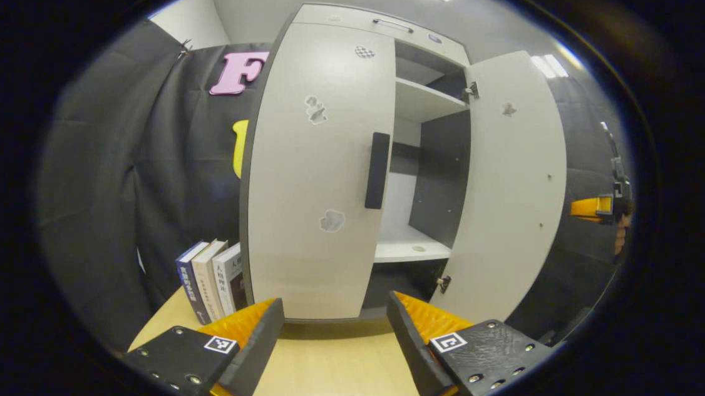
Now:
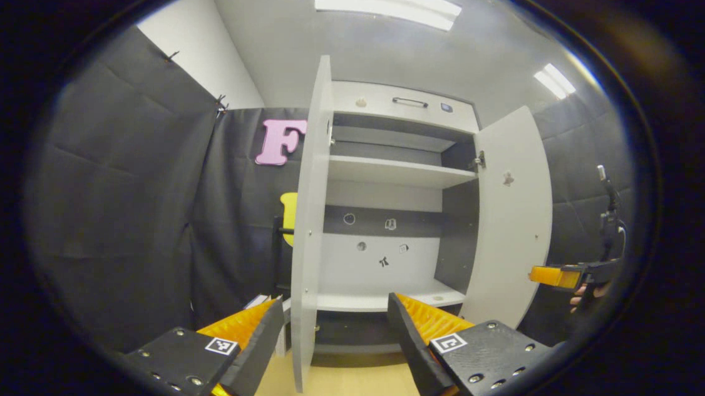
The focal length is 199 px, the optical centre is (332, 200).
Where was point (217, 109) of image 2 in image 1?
[179, 52]
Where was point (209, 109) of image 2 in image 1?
[171, 52]
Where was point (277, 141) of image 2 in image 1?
[236, 71]
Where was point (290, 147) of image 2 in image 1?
[250, 76]
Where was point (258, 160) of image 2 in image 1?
[213, 91]
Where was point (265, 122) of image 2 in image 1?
[227, 56]
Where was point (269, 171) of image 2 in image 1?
[223, 101]
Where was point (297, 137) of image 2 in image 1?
[259, 67]
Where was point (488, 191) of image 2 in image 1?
[481, 122]
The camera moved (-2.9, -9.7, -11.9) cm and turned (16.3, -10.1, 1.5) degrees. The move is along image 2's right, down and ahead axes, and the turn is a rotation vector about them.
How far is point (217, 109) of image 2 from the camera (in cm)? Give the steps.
Match in image 1: (179, 52)
Lens distortion: too large to triangulate
Depth ~ 101.8 cm
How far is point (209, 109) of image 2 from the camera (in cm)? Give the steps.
Match in image 1: (171, 52)
Lens distortion: too large to triangulate
Depth ~ 93.3 cm
